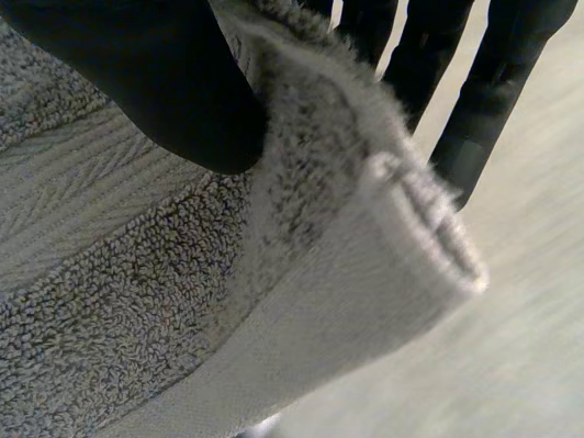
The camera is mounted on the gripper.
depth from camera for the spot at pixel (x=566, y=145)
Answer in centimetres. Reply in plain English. Relative to the camera, the spot at pixel (x=566, y=145) sits at a depth of 51.6 cm.
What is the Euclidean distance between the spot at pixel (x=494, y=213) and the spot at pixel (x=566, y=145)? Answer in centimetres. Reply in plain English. Taking depth into account, the spot at pixel (x=494, y=213) and the spot at pixel (x=566, y=145) are 12.0 cm apart.
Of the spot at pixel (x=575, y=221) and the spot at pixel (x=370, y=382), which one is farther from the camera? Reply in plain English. From the camera's viewpoint, the farther of the spot at pixel (x=370, y=382) and the spot at pixel (x=575, y=221) is the spot at pixel (x=370, y=382).
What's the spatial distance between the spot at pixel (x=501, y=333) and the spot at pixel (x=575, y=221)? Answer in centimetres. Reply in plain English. In the real scene, the spot at pixel (x=501, y=333) and the spot at pixel (x=575, y=221) are separated by 17.8 cm, point to point.
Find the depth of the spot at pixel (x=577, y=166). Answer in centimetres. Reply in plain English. The camera is separated from the spot at pixel (x=577, y=166) by 51.9 cm.
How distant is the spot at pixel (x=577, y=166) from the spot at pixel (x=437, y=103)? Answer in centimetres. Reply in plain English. In the real scene, the spot at pixel (x=437, y=103) and the spot at pixel (x=577, y=166) are separated by 19.3 cm, point to point.
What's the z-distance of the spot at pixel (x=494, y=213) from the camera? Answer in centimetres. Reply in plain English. The spot at pixel (x=494, y=213) lies at roughly 54.7 cm from the camera.
